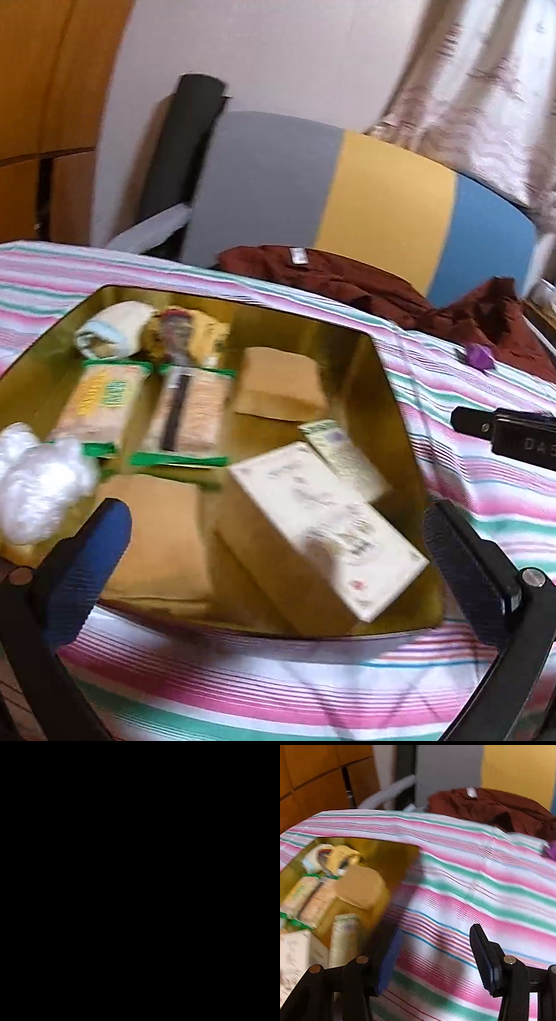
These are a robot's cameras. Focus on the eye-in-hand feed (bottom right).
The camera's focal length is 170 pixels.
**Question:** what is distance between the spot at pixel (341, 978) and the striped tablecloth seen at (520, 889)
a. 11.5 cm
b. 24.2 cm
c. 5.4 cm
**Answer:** b

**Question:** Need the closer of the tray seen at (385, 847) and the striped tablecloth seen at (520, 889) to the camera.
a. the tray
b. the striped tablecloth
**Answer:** b

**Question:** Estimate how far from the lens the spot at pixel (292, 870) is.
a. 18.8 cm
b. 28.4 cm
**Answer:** b

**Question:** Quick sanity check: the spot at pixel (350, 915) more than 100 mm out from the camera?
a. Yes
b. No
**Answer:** a

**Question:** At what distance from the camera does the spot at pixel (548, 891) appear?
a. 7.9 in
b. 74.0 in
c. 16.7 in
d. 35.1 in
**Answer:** a

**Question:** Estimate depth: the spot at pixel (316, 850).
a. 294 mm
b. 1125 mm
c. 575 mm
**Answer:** a

